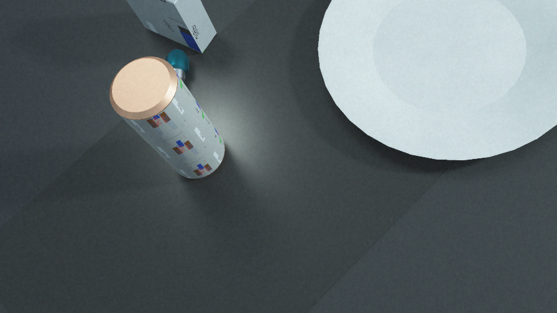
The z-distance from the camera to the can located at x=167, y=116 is 40 centimeters.
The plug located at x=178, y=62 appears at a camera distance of 53 centimeters.
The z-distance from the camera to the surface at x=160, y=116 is 39 centimeters.
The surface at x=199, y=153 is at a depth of 46 centimeters.
